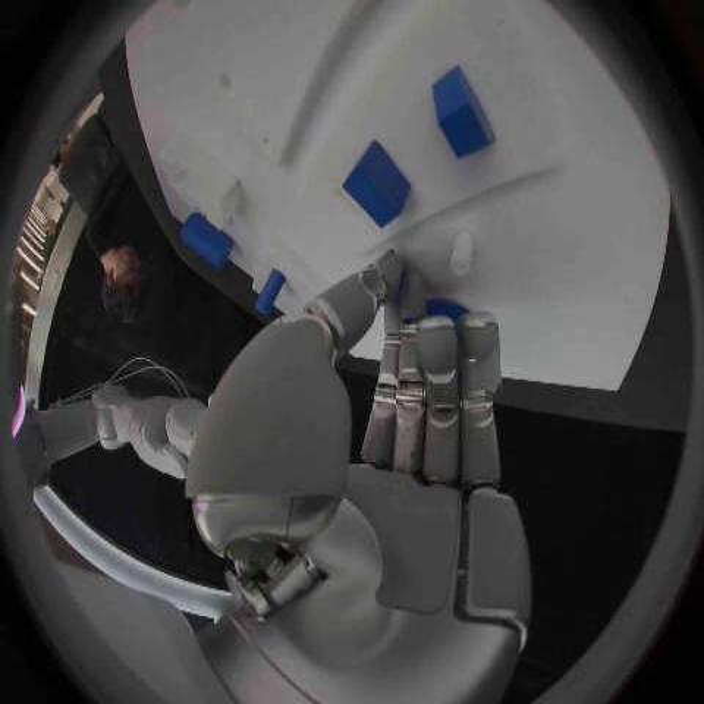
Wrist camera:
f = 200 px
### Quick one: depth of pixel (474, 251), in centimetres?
8.8 centimetres

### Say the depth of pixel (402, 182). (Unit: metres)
0.068 metres

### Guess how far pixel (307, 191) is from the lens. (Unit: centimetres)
10.0 centimetres

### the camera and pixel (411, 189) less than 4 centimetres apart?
no

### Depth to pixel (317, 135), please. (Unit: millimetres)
74 millimetres

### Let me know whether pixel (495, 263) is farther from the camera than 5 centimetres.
yes

